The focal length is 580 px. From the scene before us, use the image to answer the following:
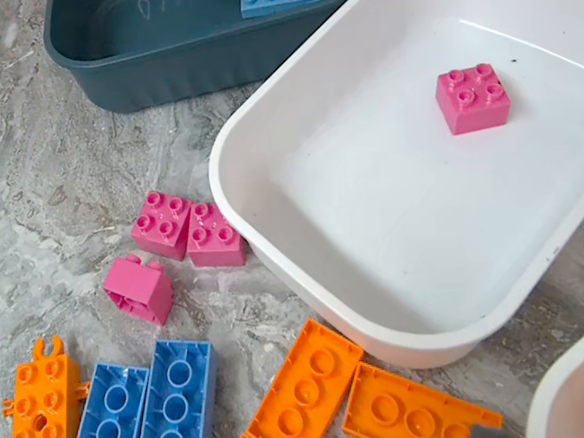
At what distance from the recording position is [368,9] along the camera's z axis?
1.215 ft

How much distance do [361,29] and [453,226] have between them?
0.412ft

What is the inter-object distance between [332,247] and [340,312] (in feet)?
0.293

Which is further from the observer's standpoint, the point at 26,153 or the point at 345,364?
the point at 26,153

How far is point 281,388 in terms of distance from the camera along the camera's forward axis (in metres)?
0.314

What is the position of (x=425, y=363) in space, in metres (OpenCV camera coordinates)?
(0.057, 0.060, 0.297)

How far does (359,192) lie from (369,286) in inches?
2.26

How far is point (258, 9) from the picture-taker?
1.472ft

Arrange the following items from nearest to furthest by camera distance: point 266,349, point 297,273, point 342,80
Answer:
point 297,273 → point 266,349 → point 342,80

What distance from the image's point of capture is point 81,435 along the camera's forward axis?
0.297 metres

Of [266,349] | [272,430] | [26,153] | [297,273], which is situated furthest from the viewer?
[26,153]

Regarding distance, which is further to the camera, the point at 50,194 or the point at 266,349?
the point at 50,194

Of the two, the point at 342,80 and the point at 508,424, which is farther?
the point at 342,80

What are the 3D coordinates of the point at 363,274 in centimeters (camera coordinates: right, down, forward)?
(3.6, 2.7, 34.5)

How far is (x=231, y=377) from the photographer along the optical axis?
0.327 m

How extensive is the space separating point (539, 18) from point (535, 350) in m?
0.193

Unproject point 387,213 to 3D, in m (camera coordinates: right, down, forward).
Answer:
(0.052, -0.005, 0.363)

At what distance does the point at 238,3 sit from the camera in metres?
0.465

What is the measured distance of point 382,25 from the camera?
0.390m

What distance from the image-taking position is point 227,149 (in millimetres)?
323

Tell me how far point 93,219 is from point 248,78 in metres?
0.146

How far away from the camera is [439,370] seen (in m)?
0.321

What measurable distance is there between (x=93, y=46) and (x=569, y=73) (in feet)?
1.131
